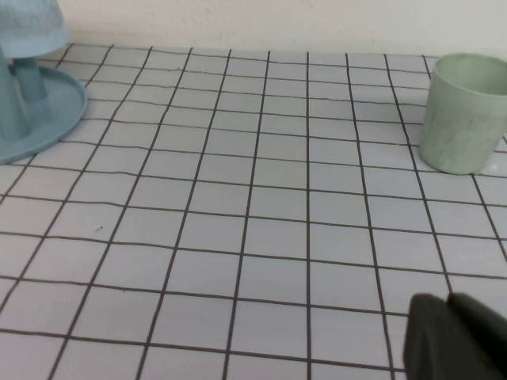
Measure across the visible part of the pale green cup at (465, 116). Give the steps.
Real size ≈ 10.0 cm
Opposite edges: (456, 174), (476, 54)
Apparent size = √((476 - 456)² + (174 - 54)²) = 122 px
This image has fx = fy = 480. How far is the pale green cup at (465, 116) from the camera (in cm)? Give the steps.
Distance from the camera = focal length · real size / apparent size = 480 · 10.0 / 122 = 39.3 cm
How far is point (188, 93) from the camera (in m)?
0.480
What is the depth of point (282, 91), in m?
0.494
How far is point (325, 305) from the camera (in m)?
0.300
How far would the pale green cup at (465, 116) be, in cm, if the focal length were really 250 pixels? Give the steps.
Distance from the camera = focal length · real size / apparent size = 250 · 10.0 / 122 = 20.5 cm
